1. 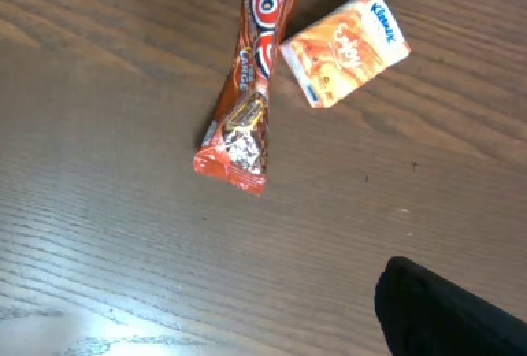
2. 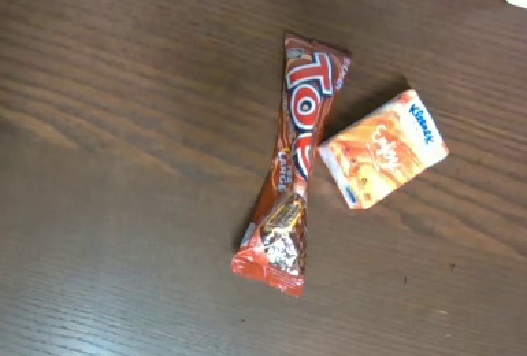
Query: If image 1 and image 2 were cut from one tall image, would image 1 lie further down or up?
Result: down
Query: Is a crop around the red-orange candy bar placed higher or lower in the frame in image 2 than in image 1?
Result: lower
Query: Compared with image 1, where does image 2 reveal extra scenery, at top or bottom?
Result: top
